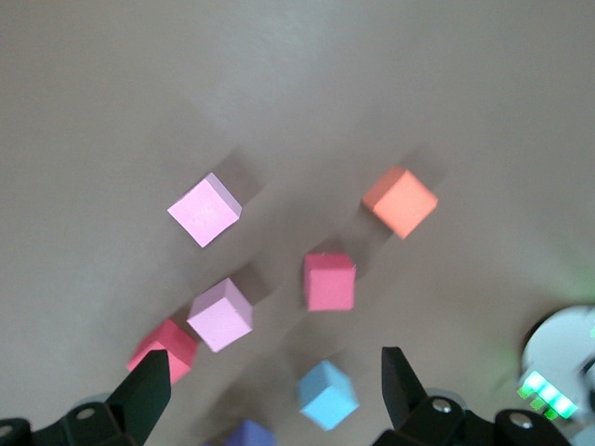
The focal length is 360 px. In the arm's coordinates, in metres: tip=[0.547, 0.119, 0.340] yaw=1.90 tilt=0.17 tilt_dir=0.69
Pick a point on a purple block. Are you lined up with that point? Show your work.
Purple block: at (207, 209)
Going straight down, the gripper lands at: (273, 200)
Gap right in the picture ≈ -0.078 m
Gap up in the picture ≈ 0.004 m
Picture right, in the arm's axes = (cos(yaw), sin(yaw)) = (cos(1.90), sin(1.90)) = (-0.323, 0.946)
Picture up, in the arm's axes = (-sin(yaw), cos(yaw)) = (-0.946, -0.323)
Move = gap right × picture right + gap up × picture up = -0.078 × (-0.323, 0.946) + 0.004 × (-0.946, -0.323) = (0.021, -0.075) m
New position = tip + move = (0.547, 0.119) + (0.021, -0.075) = (0.568, 0.044) m
Length of the move = √(0.021² + (-0.075)²) = 0.078 m
Lined up (within 0.02 m)? 0.078 ≥ 0.02, so no
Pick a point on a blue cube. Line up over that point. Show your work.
Blue cube: at (327, 394)
Going straight down, the gripper lands at: (273, 200)
Gap right in the picture ≈ 0.069 m
Gap up in the picture ≈ -0.274 m
Picture right, in the arm's axes = (cos(yaw), sin(yaw)) = (cos(1.90), sin(1.90)) = (-0.323, 0.946)
Picture up, in the arm's axes = (-sin(yaw), cos(yaw)) = (-0.946, -0.323)
Move = gap right × picture right + gap up × picture up = 0.069 × (-0.323, 0.946) + (-0.274) × (-0.946, -0.323) = (0.237, 0.154) m
New position = tip + move = (0.547, 0.119) + (0.237, 0.154) = (0.784, 0.273) m
Length of the move = √(0.237² + 0.154²) = 0.283 m
Lined up before moving (within 0.02 m)? 0.283 ≥ 0.02, so no
